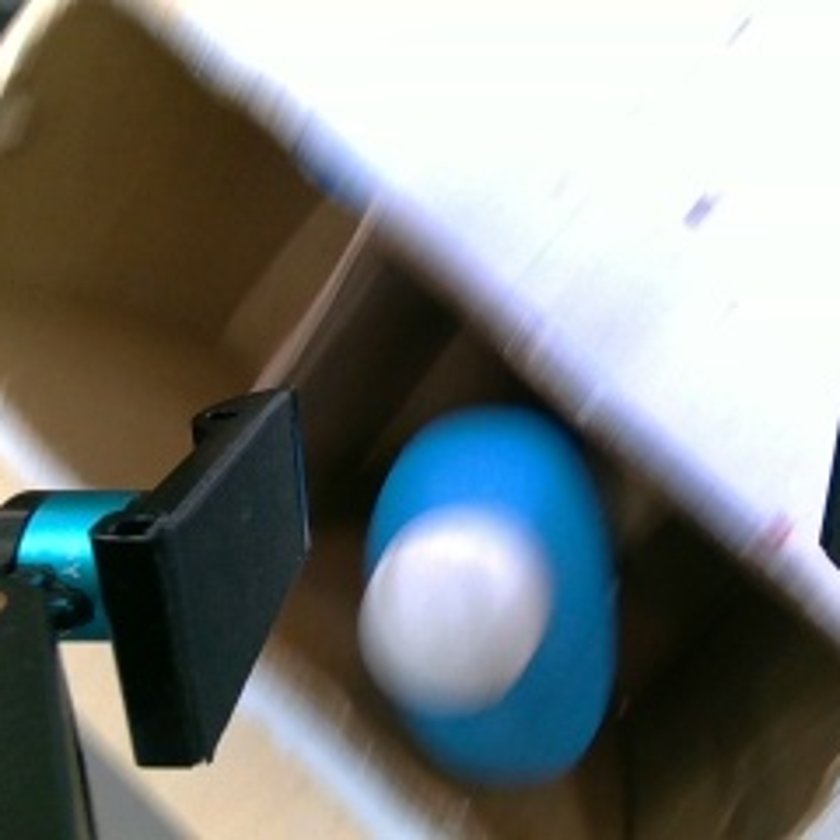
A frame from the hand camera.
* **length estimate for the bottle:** 9 cm
